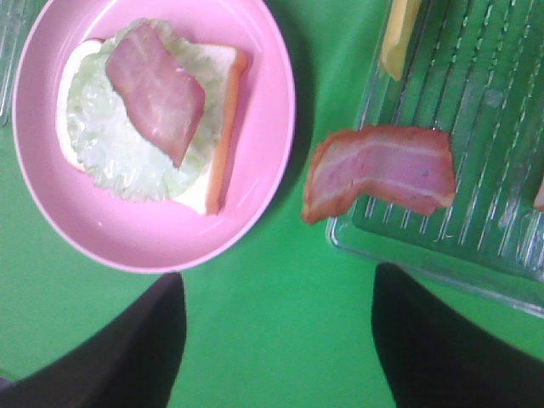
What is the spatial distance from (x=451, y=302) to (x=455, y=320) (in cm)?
18.8

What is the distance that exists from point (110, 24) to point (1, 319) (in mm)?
257

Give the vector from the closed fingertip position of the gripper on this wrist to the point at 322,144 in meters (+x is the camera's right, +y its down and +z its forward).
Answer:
(0.022, -0.051, 0.068)

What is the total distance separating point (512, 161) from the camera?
9.62 inches

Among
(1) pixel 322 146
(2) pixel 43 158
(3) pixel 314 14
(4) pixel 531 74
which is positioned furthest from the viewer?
(2) pixel 43 158

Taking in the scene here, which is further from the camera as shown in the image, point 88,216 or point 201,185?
point 88,216

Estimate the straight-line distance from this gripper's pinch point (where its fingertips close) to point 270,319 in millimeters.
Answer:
178

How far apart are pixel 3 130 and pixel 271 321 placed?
261mm

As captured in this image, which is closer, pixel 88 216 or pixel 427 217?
pixel 427 217

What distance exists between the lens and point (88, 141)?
291 millimetres

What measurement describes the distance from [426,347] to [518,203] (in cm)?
19.3

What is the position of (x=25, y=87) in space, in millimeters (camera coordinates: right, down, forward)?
(-174, -71, 304)

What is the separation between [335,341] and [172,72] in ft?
0.634

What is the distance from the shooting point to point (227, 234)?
0.274 meters

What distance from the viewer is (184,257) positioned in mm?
279

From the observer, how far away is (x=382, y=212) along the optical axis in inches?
10.40

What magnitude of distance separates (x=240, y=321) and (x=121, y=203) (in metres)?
0.119

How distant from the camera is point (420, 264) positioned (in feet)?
0.855

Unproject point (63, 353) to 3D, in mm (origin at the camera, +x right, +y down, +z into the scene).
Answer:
(-166, 130, 341)

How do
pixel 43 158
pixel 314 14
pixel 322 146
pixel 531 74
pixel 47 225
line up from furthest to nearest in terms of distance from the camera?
pixel 47 225
pixel 43 158
pixel 314 14
pixel 531 74
pixel 322 146

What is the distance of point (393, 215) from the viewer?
262mm

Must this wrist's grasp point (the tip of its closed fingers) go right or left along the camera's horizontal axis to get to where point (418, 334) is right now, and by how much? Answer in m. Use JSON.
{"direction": "right", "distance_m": 0.030}

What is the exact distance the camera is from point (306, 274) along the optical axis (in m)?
0.280

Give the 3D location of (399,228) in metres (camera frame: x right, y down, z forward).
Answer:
(0.078, 0.024, 0.262)

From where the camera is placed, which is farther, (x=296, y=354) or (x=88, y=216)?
(x=88, y=216)

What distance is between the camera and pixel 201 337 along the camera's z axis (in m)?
0.304

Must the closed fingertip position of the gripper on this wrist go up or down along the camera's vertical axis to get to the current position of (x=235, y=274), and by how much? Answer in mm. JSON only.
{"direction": "down", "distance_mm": 28}
